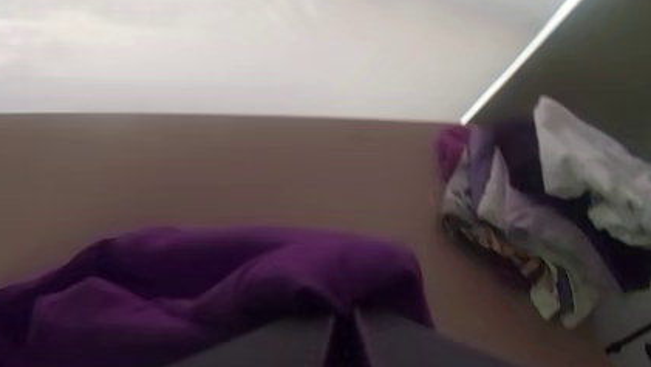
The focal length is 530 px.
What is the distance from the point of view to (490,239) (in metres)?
0.74

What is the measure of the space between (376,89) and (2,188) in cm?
79.7

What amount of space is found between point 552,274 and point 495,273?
9.0cm

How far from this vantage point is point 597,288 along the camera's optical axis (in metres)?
0.74

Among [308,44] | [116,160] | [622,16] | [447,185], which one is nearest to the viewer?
[116,160]

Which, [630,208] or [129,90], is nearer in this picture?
[630,208]

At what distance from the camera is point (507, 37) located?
3.696 ft

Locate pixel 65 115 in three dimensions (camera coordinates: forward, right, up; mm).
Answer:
(557, -298, 77)

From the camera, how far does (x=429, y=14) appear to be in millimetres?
977

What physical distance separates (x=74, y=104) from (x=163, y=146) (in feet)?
1.04

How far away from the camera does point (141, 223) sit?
1.737 feet

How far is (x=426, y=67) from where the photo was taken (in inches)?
43.82

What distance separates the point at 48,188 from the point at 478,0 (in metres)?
0.85

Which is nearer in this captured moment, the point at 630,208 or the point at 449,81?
the point at 630,208

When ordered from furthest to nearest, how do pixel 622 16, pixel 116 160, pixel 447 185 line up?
pixel 622 16, pixel 447 185, pixel 116 160

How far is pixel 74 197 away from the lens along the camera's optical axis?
0.51 m

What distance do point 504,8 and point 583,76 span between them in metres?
0.42

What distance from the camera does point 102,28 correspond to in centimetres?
72.0

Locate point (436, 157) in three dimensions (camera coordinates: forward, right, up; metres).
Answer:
(0.856, 0.181, 0.043)

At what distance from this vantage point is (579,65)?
1256 millimetres

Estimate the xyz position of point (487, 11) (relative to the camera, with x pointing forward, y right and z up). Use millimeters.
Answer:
(1029, 335, 355)

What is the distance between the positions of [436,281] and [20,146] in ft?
1.75

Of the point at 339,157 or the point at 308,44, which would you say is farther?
the point at 308,44
